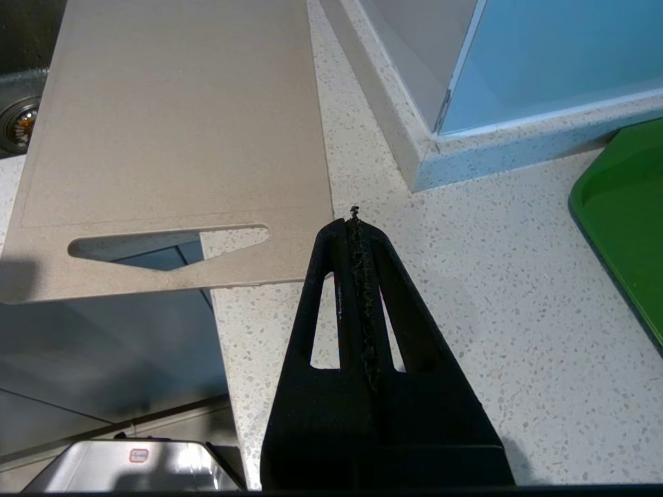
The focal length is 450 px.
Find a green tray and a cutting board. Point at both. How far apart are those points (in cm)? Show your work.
Green tray: at (661, 190), depth: about 35.1 cm
Cutting board: at (179, 145), depth: about 37.0 cm
Gap across the image: about 38.9 cm
Depth gap = 37.0 - 35.1 = 1.9 cm
Total distance = sqrt(gap across the image^2 + depth gap^2) = sqrt(38.9^2 + 1.9^2) = 38.9 cm
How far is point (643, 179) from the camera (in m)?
0.35
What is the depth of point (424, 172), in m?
0.33
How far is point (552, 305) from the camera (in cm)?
31.1
